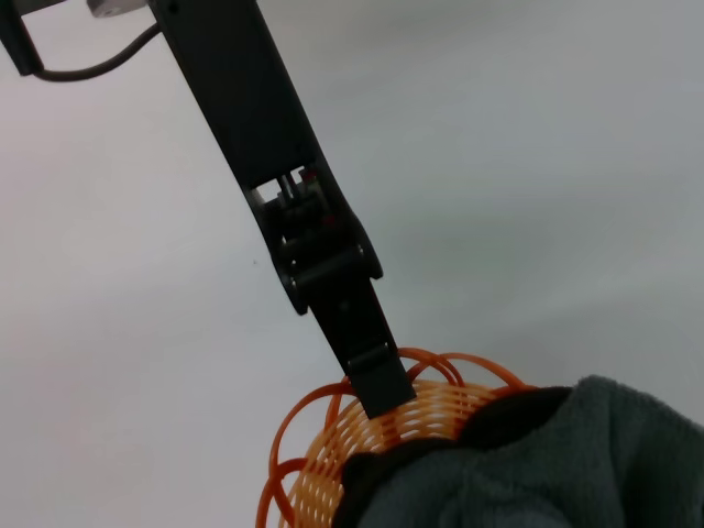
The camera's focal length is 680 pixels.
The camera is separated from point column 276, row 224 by 6.2 inches.
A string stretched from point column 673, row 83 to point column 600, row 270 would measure 4.6 inches.
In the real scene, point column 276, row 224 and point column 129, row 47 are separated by 2.5 inches, point to point.
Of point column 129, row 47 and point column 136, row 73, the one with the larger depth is point column 136, row 73.
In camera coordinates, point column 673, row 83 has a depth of 14.5 inches.
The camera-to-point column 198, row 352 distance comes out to 13.6 inches.
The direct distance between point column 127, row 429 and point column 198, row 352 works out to 2.0 inches.
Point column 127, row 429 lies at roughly 13.3 inches from the camera.
